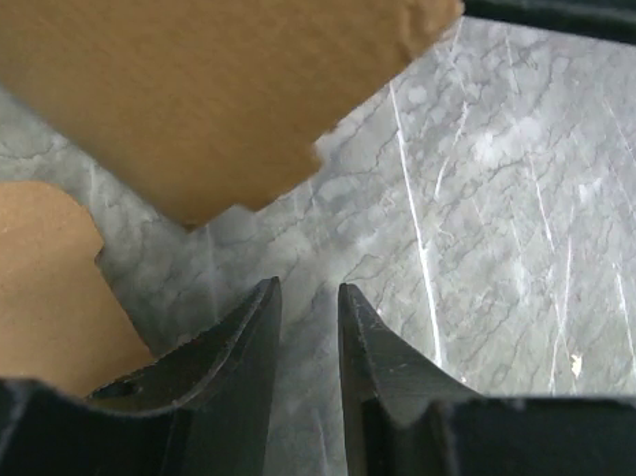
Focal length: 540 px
the surface at 144,134 depth: 10.4 cm
direct distance the surface at 259,160–the surface at 193,6: 3.0 cm
distance between the surface at 594,283 and the surface at 281,80: 21.7 cm
depth reading for the surface at 193,6: 7.2 cm
lens-to-surface at 259,160 distance: 9.5 cm
the surface at 391,353 distance from lens: 9.3 cm
farther one between the surface at 594,283 and the surface at 281,80: the surface at 594,283
